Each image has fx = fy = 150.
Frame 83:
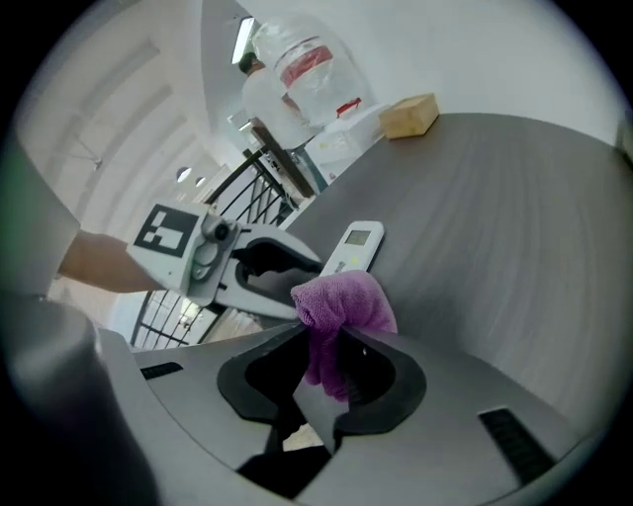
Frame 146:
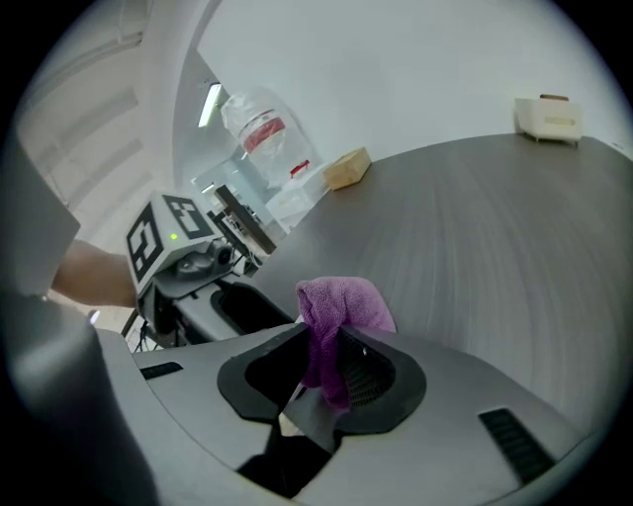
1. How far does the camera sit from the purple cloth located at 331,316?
~4.1 inches
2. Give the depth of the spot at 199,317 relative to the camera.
~3.2 inches
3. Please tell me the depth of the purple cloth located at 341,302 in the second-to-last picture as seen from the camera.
~4.2 inches
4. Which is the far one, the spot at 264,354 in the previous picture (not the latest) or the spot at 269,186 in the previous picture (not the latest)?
the spot at 269,186 in the previous picture (not the latest)
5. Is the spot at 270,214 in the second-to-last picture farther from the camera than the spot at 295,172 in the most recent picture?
yep
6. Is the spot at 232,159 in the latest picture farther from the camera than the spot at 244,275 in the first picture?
yep
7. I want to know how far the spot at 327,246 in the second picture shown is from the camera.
~10.9 inches
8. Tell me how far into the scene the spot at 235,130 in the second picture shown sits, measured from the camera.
~18.7 inches
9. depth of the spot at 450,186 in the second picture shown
~8.4 inches
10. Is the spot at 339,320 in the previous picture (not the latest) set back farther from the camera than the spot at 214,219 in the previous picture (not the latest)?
nope
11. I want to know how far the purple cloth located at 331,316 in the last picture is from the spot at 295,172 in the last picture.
~24.6 inches
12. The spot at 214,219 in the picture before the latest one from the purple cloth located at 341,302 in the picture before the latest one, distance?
~5.6 inches
